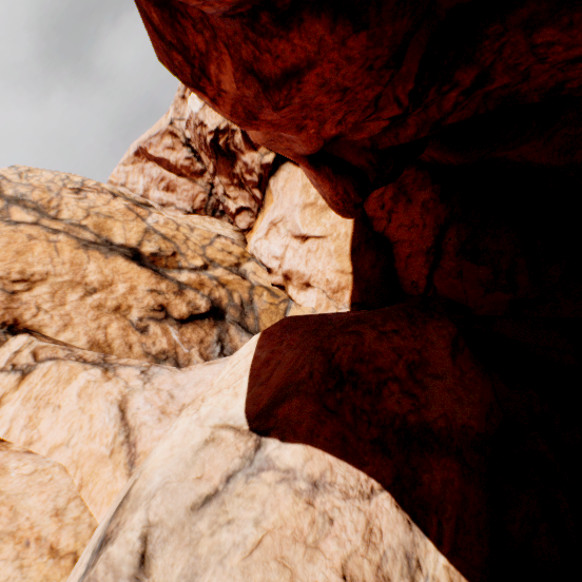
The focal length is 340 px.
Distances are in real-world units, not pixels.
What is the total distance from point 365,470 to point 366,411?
1.94 ft

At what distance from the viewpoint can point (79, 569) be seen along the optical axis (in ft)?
9.33

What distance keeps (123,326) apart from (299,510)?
564 inches

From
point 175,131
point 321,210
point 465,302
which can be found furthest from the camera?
point 175,131

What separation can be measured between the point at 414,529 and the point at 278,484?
61.4 inches

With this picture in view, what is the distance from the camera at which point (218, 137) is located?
23.2 metres

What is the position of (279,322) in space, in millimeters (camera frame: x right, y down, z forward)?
(-167, 447, 4741)

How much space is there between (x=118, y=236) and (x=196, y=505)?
17903 mm

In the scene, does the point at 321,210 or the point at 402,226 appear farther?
the point at 321,210

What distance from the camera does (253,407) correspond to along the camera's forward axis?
351 cm

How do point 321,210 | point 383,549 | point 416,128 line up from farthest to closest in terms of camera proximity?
point 321,210 → point 416,128 → point 383,549

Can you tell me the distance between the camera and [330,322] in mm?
4096

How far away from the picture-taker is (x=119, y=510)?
9.85 feet

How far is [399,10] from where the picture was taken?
329cm

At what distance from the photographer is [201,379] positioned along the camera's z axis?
10100mm

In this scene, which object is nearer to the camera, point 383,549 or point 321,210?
point 383,549

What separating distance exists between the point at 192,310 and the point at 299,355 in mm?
15007

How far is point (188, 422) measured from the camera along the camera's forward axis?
3506 millimetres

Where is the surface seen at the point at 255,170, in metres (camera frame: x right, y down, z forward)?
(-2.41, -7.98, 22.70)

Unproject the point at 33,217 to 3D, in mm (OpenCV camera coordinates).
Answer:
(-12896, -3638, 16361)

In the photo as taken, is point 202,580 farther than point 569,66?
No

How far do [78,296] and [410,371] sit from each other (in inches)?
602

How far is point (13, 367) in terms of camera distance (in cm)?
1078
